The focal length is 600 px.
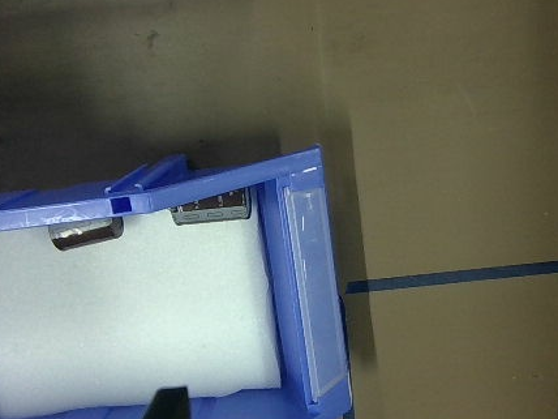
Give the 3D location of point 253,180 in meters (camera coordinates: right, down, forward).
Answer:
(-0.015, -0.017, 0.364)

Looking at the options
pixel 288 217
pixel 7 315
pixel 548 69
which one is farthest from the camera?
pixel 7 315

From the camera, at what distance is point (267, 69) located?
17.45 inches

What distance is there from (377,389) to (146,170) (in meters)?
0.260

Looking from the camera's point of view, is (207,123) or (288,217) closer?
(288,217)

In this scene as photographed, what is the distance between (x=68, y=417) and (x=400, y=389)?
10.41 inches

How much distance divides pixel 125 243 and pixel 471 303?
0.273 meters

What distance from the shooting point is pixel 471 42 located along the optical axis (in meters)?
0.428

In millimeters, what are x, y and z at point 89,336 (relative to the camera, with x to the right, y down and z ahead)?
(-144, 96, 480)

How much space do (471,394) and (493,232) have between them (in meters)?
0.142

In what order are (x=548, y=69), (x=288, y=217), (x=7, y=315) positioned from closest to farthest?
(x=288, y=217) → (x=548, y=69) → (x=7, y=315)

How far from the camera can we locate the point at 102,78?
45.4 cm

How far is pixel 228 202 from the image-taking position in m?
0.413

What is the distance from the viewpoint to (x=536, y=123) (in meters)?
0.440

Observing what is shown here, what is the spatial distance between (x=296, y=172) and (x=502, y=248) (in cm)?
19.5

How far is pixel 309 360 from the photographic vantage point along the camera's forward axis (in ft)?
1.379

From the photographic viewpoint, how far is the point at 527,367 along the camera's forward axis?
1.616ft

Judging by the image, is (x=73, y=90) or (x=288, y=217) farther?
(x=73, y=90)

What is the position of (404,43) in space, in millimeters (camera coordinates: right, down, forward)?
(92, -121, 431)

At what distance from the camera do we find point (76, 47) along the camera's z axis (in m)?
0.449

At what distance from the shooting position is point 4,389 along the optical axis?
0.497m

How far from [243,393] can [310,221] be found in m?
0.167
